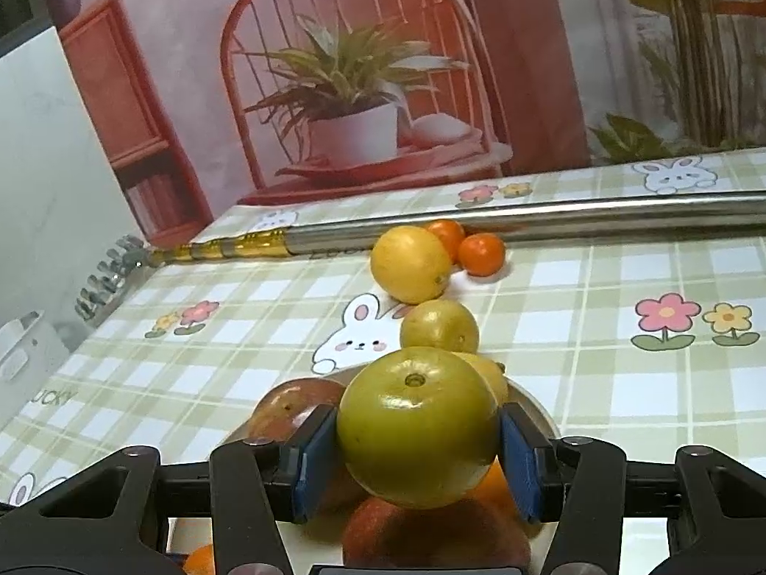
Query: i wonder if the round yellow-green fruit located at (416,415) is wider than 1.1 in
(yes/no)
Result: yes
Query: How far is the round yellow-green fruit located at (416,415) from me, looking through this camera? I need it in inches. A rough figure will do.
Result: 5 in
